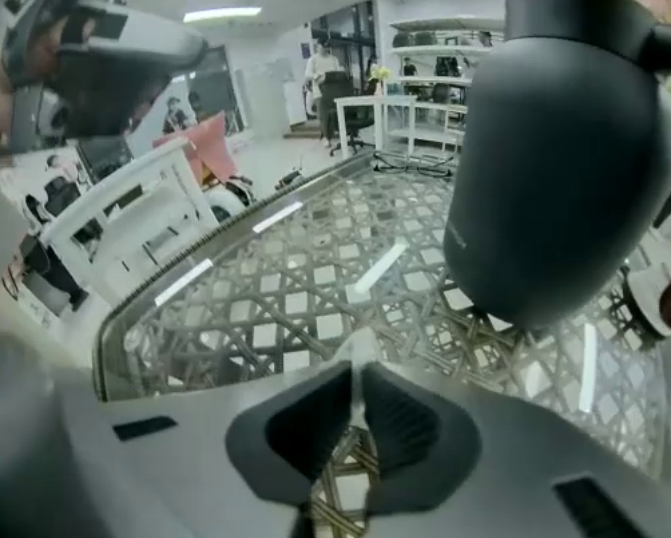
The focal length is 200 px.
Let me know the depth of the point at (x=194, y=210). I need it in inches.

about 26.8 in

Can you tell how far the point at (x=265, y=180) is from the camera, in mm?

about 2284 mm

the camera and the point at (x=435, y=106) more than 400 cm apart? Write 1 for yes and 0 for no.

0

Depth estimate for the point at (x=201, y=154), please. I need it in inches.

about 52.2 in

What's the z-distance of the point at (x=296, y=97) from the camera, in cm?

about 402.0 cm

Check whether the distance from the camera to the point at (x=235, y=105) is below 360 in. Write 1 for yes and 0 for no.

1

